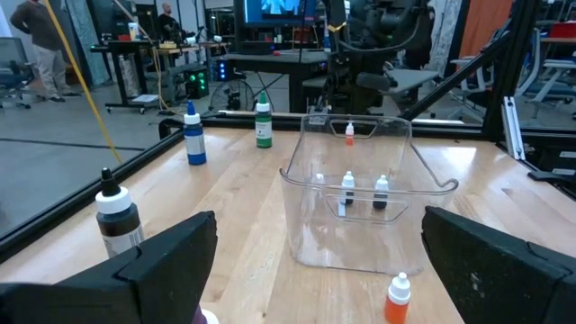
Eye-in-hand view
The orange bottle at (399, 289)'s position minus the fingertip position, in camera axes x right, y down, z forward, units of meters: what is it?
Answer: 0.077, 0.081, 0.124
